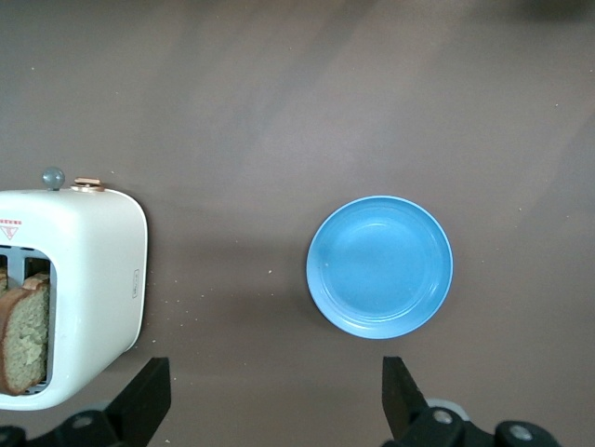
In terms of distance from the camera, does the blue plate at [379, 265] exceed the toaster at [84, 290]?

Yep

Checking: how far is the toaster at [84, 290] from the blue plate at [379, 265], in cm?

36.2 cm

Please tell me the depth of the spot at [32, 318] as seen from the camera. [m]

0.341 m

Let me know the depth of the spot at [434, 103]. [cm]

49.1 cm

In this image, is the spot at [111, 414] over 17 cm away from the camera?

Nope

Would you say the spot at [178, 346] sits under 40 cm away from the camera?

Nope

